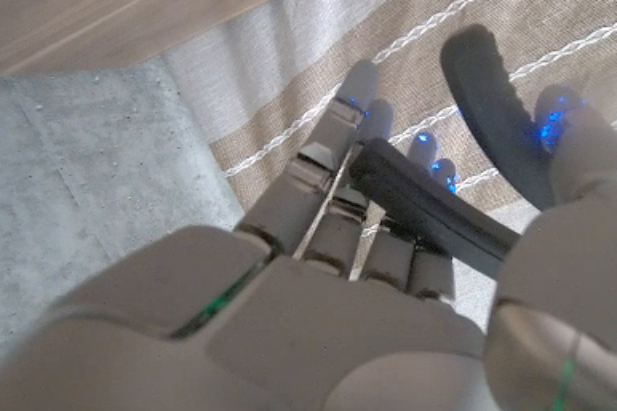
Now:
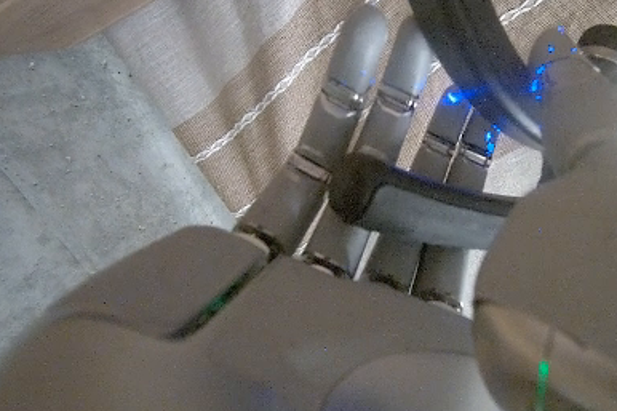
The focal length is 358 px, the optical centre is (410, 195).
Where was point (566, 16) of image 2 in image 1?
[584, 73]
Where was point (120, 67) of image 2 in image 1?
[171, 86]
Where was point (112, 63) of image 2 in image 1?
[165, 81]
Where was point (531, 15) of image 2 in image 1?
[549, 69]
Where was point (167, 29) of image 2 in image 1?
[214, 56]
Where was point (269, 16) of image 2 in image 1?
[303, 52]
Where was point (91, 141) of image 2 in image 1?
[137, 150]
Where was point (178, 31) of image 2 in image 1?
[223, 58]
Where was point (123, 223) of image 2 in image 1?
[154, 226]
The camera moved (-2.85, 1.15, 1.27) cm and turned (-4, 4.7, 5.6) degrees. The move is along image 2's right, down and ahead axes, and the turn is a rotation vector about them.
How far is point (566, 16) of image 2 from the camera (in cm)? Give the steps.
In image 1: (584, 73)
Lens distortion: small, but non-square pixels can throw off triangulation
Depth by eye ≈ 44.1 cm
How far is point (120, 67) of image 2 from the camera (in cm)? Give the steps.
In image 1: (171, 86)
Lens distortion: small, but non-square pixels can throw off triangulation
Depth by eye ≈ 55.3 cm
